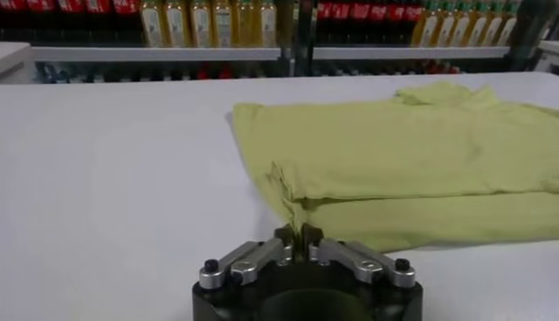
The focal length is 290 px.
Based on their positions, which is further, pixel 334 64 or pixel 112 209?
pixel 334 64

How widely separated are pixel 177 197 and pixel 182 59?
79.9 centimetres

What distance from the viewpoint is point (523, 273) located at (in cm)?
22.0

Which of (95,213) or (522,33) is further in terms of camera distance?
(522,33)

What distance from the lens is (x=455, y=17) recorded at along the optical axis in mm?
1095

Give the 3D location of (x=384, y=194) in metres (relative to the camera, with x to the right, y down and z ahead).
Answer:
(0.102, 0.028, 0.279)

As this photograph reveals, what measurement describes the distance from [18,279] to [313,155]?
0.270 m

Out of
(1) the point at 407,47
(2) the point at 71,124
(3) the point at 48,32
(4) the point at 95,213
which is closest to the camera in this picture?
(4) the point at 95,213

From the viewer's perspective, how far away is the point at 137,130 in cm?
35.3

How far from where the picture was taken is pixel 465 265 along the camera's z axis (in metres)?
0.222

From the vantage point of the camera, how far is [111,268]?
0.202 metres

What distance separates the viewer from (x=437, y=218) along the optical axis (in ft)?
0.838

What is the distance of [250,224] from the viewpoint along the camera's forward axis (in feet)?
0.797

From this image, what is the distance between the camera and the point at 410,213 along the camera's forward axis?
10.20 inches

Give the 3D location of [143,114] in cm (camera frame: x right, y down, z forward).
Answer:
(-18.4, -6.8, 38.7)

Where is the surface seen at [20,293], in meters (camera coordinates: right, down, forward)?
(-0.167, 0.082, 0.184)

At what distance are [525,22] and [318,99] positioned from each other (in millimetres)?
1232

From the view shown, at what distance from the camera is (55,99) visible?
0.405 metres

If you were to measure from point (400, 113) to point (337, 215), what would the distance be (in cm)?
25.3

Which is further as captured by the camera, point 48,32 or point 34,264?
point 48,32

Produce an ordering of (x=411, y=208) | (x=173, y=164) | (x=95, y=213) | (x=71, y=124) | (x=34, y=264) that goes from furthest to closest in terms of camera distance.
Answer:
(x=71, y=124) > (x=173, y=164) > (x=411, y=208) > (x=95, y=213) > (x=34, y=264)

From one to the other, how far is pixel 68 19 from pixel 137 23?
0.183 meters

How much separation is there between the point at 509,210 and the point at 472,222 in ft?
0.193
